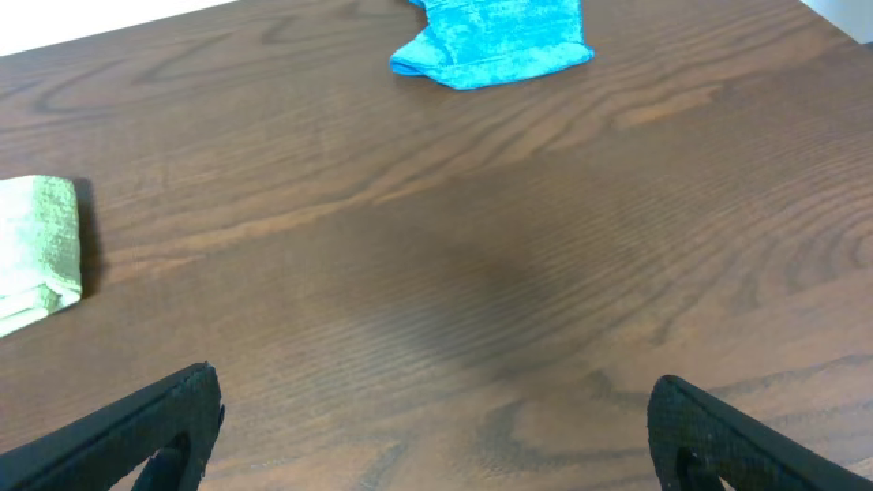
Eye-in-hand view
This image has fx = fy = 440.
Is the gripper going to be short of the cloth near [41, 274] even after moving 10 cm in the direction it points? Yes.
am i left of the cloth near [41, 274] No.
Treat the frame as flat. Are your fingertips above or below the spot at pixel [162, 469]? Above.
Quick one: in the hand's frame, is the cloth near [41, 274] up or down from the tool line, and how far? Down: 7.4 cm.
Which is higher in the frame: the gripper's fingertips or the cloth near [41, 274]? The cloth near [41, 274].
